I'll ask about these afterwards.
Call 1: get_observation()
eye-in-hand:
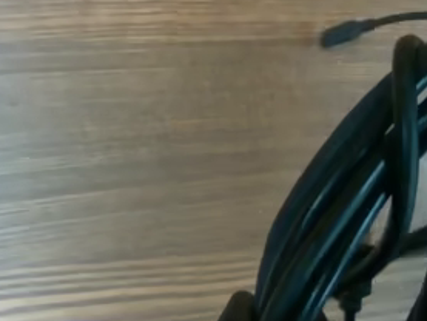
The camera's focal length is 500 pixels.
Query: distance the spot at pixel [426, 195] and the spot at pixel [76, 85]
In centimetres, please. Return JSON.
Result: {"answer_cm": 22.2}
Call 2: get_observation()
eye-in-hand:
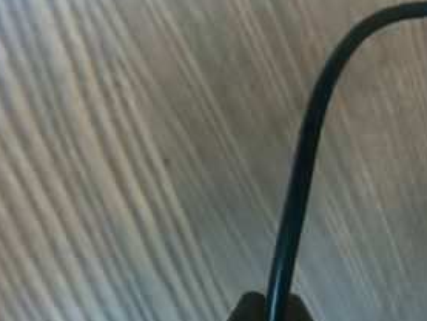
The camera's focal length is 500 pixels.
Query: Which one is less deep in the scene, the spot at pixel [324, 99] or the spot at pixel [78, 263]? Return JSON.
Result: {"answer": "spot at pixel [324, 99]"}
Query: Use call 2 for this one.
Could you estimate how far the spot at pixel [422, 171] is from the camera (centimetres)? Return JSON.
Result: {"answer_cm": 16.9}
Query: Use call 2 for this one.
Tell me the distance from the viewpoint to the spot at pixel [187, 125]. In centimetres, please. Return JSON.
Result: {"answer_cm": 16.3}
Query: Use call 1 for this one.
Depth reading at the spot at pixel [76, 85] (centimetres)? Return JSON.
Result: {"answer_cm": 27.7}
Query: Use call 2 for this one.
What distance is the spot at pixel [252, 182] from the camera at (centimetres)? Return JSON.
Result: {"answer_cm": 17.1}
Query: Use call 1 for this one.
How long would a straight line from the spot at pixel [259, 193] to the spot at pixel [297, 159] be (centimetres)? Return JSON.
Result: {"answer_cm": 3.0}
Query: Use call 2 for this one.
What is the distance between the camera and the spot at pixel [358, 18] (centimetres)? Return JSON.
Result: {"answer_cm": 14.8}
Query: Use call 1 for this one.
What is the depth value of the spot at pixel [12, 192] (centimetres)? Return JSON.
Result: {"answer_cm": 27.4}
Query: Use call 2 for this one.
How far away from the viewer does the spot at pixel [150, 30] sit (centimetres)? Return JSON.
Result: {"answer_cm": 15.1}
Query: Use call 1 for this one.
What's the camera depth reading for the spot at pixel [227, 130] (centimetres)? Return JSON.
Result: {"answer_cm": 29.0}
